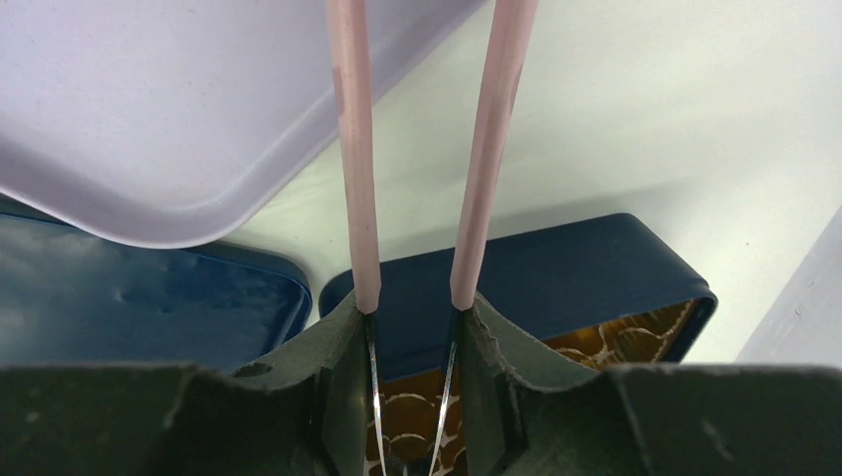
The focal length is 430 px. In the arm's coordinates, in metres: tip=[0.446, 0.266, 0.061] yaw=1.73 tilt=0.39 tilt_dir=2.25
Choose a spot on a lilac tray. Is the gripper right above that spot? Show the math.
Lilac tray: pixel (168, 106)
Spot straight below the gripper: (379, 214)
Gap right in the picture ≈ -0.063 m
Gap up in the picture ≈ 0.057 m
Picture right, in the arm's axes = (cos(yaw), sin(yaw)) = (cos(1.73), sin(1.73)) = (-0.159, 0.987)
Picture up, in the arm's axes = (-sin(yaw), cos(yaw)) = (-0.987, -0.159)
Move = gap right × picture right + gap up × picture up = -0.063 × (-0.159, 0.987) + 0.057 × (-0.987, -0.159) = (-0.046, -0.071) m
Target = tip + move = (0.446, 0.266) + (-0.046, -0.071) = (0.400, 0.195) m
Distance to move = √((-0.046)² + (-0.071)²) = 0.085 m
Lined up (within 0.02 m)? 0.085 ≥ 0.02, so no
